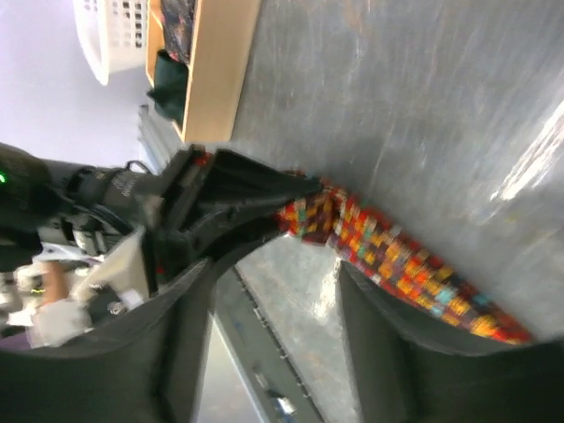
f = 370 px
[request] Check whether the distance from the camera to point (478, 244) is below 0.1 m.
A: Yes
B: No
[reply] B
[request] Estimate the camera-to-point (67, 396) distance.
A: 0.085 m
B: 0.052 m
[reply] B
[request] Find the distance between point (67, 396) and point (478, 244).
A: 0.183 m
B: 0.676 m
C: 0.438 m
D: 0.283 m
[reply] A
